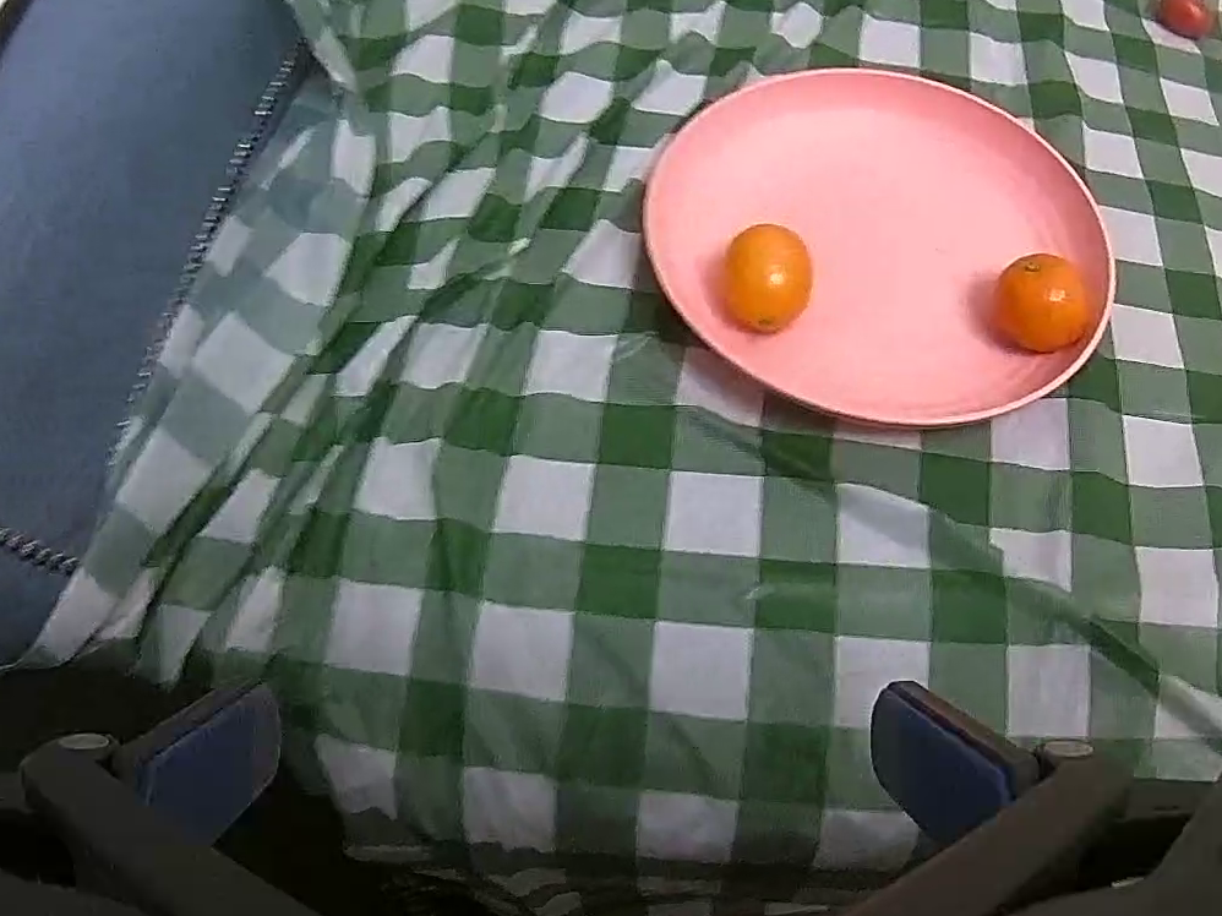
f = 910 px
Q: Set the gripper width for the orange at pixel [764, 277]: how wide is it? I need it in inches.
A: around 1.4 inches
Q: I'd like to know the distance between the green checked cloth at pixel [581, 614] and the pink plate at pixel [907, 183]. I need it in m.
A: around 0.242 metres
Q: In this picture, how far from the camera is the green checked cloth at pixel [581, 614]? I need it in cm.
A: around 31.0 centimetres
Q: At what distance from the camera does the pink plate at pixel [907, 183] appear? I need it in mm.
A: around 379 millimetres
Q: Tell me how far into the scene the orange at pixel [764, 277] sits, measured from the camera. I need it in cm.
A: around 33.5 centimetres
